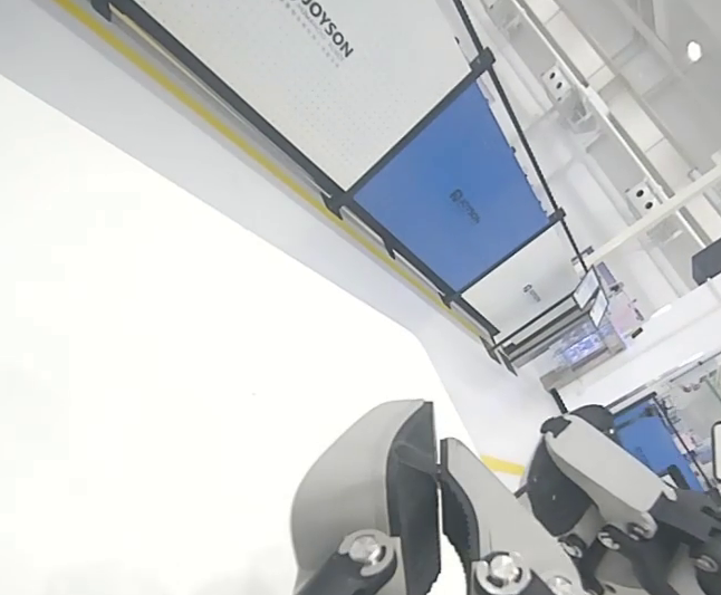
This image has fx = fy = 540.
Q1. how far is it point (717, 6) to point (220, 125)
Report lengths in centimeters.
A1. 377.7

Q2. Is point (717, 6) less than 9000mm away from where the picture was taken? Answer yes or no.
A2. Yes.

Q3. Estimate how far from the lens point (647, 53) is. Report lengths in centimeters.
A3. 486.9

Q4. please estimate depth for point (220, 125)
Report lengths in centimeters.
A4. 220.4

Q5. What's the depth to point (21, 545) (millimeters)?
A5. 208

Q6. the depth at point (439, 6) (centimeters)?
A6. 216.7

